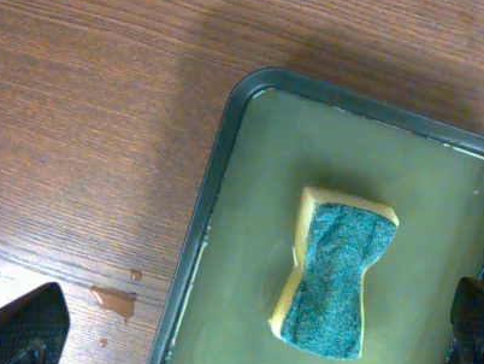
Operator: In the left-right direction, how far is the sponge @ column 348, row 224 from the fingers? Roughly is fine. Don't use digits.
Robot: Right: five centimetres.
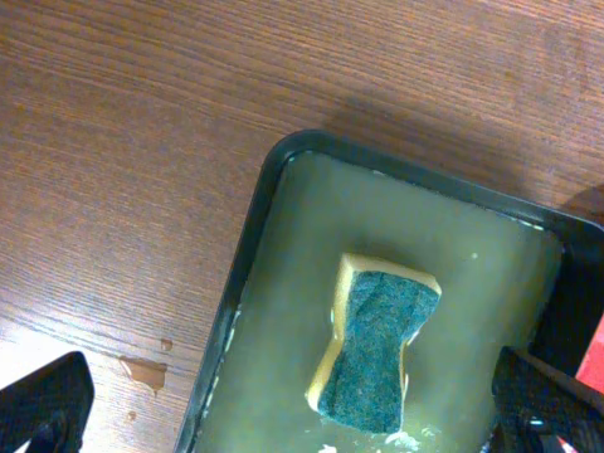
Operator: In the left-right direction, how far is the sponge from the fingers? Roughly is fine. Don't use digits.
Robot: Right: five centimetres.
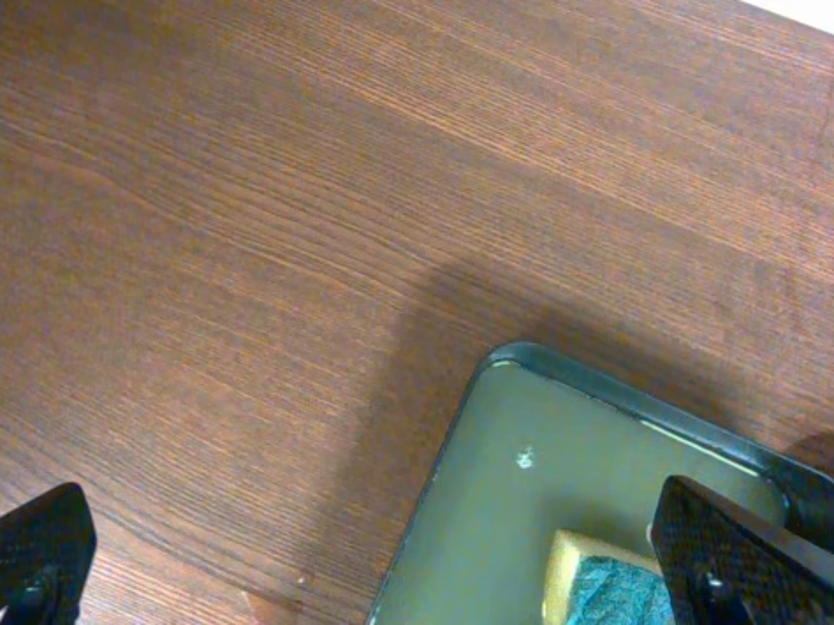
Operator: In the left-right direction, how far is the sponge @ column 606, row 588 from the fingers? Roughly is fine. Don't use digits.
Robot: Right: ten centimetres.
